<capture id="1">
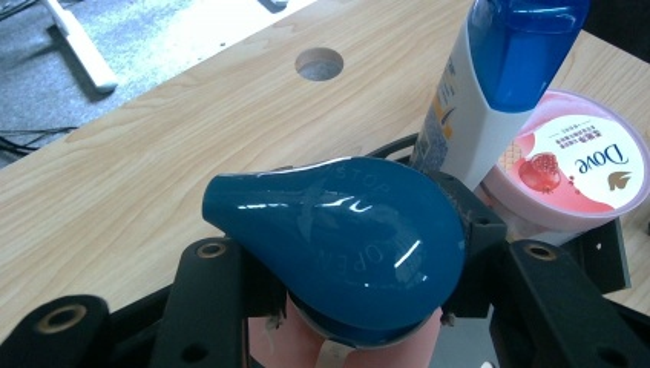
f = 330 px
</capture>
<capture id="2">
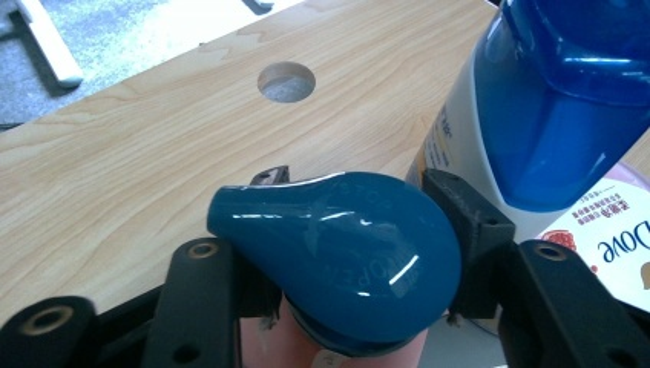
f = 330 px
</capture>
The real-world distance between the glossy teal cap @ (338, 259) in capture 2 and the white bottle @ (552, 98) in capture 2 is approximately 5.7 centimetres.
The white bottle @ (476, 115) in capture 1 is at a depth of 14.6 centimetres.
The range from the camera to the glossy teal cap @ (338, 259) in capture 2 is 6.9 centimetres.
